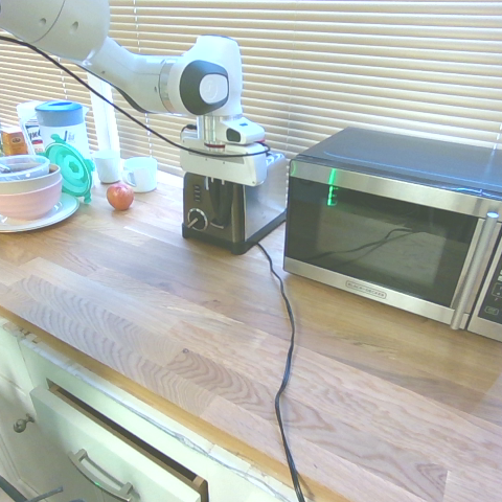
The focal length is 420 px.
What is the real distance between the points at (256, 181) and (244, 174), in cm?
3.0
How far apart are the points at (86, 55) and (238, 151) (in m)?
0.31
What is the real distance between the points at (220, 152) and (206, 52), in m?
0.18
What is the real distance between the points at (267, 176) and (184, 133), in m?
0.21
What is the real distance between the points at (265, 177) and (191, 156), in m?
0.17
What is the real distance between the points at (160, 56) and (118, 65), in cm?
6.9
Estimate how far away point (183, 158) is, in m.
0.86
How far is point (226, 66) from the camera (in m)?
0.70
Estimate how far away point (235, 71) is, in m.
0.72
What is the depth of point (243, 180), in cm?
78.2
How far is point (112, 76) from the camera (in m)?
0.66
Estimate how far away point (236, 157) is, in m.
0.78
